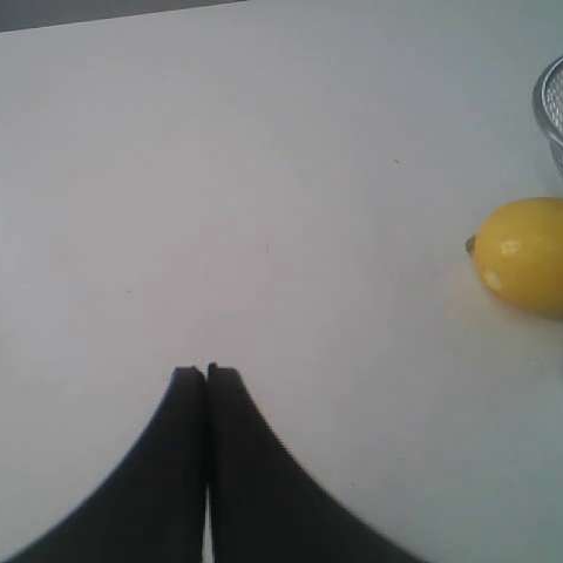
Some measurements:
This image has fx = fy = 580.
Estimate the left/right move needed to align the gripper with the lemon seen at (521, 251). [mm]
Right 144mm.
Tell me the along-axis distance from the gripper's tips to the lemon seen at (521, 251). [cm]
About 14.6cm.
